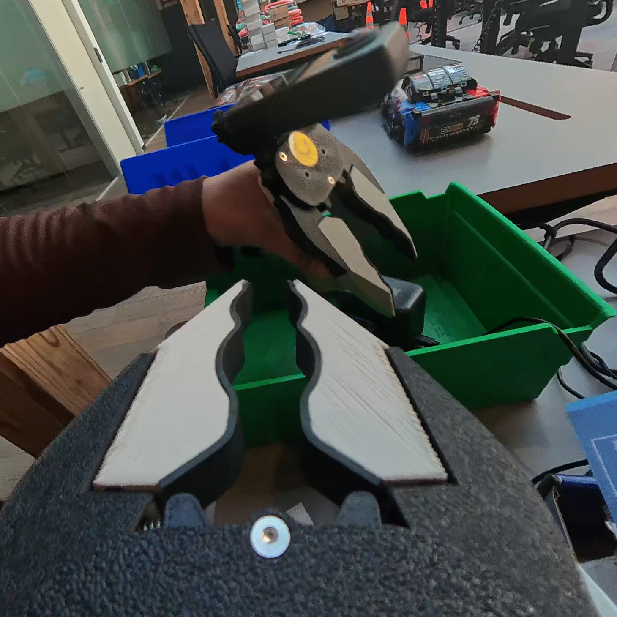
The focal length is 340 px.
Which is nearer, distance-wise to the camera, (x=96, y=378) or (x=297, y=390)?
(x=297, y=390)

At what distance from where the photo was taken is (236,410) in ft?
0.250

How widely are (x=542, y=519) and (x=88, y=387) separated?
0.898m

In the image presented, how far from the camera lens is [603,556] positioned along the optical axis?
17.2cm

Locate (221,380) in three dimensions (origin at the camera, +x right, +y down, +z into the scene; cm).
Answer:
(-2.2, 1.8, 8.3)

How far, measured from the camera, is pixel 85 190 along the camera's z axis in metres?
3.624

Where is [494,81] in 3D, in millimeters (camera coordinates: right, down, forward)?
(363, -452, 740)

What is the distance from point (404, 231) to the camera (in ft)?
0.988

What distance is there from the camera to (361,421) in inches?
3.00

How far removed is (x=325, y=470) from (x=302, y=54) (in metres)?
2.624

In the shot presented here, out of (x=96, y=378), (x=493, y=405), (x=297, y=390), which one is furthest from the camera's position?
(x=96, y=378)

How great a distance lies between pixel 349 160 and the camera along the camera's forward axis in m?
0.279

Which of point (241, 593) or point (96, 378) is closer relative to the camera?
point (241, 593)

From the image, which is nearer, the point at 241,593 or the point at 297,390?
the point at 241,593

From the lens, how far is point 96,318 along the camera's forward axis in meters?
1.708

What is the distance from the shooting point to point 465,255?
0.369 meters

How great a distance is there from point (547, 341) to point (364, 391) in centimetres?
19.7

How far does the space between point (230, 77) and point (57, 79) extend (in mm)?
2003

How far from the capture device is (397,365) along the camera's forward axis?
3.68 inches

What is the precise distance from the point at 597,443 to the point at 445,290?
274mm

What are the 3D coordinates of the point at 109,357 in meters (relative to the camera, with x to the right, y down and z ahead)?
(-0.913, 0.223, 1.453)

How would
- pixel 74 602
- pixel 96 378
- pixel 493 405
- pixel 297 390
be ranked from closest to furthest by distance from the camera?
pixel 74 602
pixel 297 390
pixel 493 405
pixel 96 378

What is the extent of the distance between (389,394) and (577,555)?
0.169 meters
